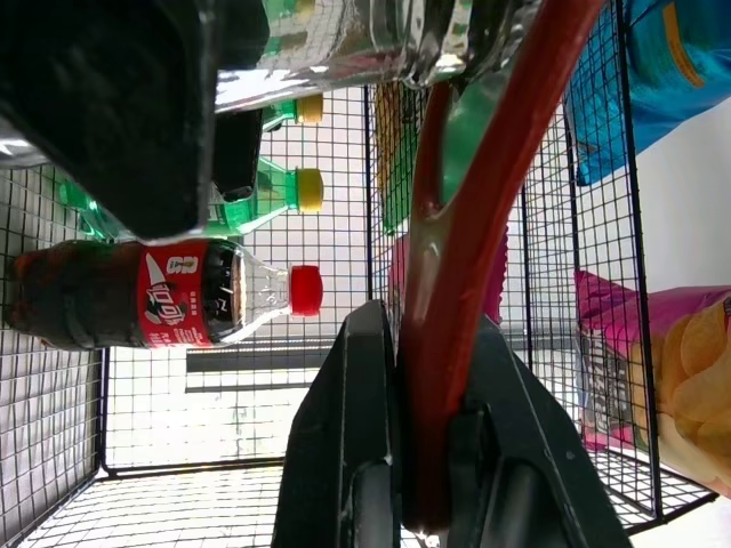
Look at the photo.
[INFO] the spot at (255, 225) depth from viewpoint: 30.6 centimeters
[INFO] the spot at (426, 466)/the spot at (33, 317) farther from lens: the spot at (33, 317)
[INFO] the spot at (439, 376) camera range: 6.1 centimeters
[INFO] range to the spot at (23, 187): 23.3 centimeters
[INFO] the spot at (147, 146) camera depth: 4.4 centimeters
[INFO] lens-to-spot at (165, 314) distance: 21.9 centimeters
